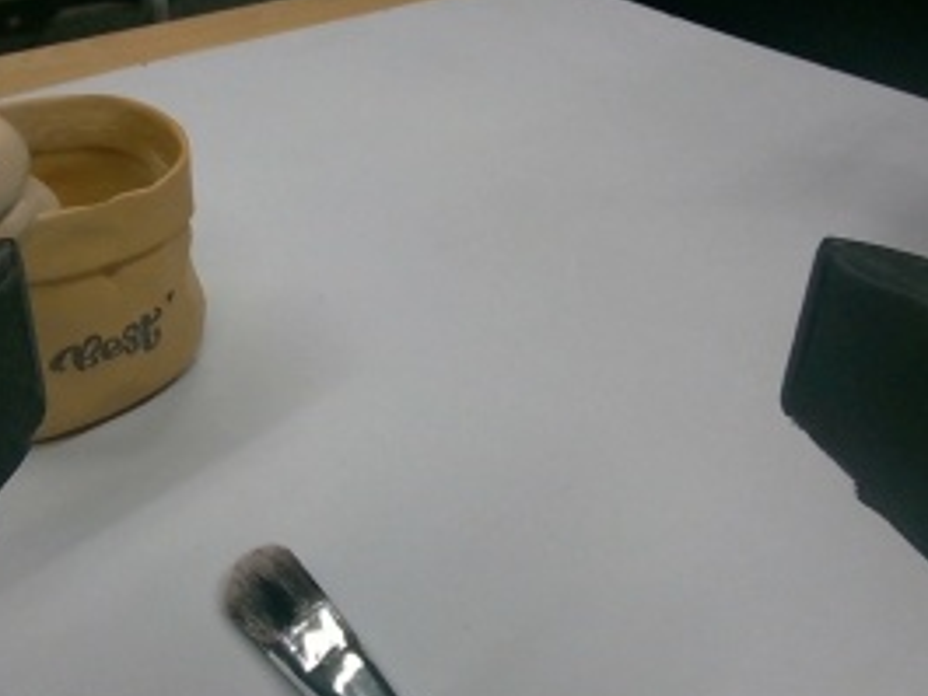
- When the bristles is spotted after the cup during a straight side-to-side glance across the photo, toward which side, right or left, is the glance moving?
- right
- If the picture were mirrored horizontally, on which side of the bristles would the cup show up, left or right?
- right
